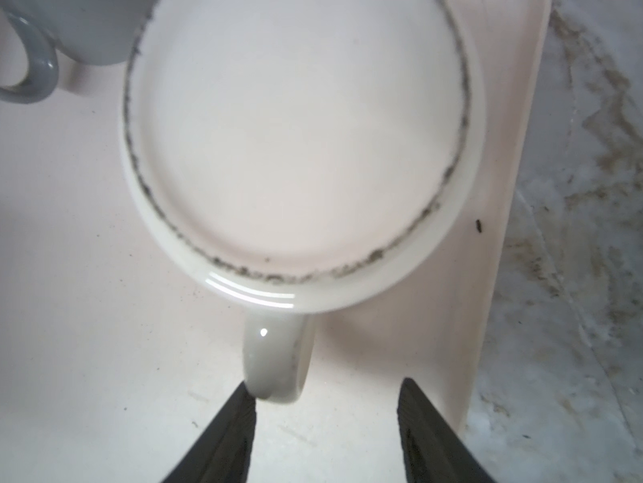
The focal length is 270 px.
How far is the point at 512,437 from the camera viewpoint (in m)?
0.127

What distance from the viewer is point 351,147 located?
5.4 cm

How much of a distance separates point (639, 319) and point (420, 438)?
13.5cm

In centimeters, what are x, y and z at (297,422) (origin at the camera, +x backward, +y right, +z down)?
(-13.2, -1.1, 8.2)

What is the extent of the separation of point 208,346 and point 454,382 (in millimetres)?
121

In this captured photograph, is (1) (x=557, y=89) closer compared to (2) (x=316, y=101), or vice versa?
(2) (x=316, y=101)

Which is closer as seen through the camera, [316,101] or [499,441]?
[316,101]

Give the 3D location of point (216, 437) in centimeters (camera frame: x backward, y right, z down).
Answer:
(-6.9, -2.7, 4.6)

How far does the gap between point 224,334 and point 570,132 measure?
0.639 ft

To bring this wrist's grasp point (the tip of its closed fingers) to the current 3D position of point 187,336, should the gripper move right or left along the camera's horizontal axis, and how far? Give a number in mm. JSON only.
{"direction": "left", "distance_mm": 69}

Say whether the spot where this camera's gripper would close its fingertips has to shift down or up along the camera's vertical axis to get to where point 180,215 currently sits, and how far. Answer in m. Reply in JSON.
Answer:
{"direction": "up", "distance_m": 0.055}

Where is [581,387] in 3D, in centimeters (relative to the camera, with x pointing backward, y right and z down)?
(-12.6, 12.4, 6.5)

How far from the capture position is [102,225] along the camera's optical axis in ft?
0.460

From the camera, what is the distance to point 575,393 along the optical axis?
0.126 m

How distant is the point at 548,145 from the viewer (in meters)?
0.130

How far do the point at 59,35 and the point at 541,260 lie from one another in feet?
0.804

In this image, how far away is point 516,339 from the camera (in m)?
0.128

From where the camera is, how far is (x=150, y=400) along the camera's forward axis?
0.137m

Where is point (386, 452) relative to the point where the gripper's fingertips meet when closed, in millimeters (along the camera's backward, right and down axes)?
(-33, 28, 44)

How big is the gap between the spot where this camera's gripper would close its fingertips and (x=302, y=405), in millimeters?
46

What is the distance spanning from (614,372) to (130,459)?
23.8 cm

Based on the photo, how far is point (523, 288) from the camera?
0.129m

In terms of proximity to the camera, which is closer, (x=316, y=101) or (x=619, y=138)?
(x=316, y=101)

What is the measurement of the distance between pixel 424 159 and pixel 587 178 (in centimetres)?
13.5

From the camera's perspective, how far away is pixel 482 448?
0.128m
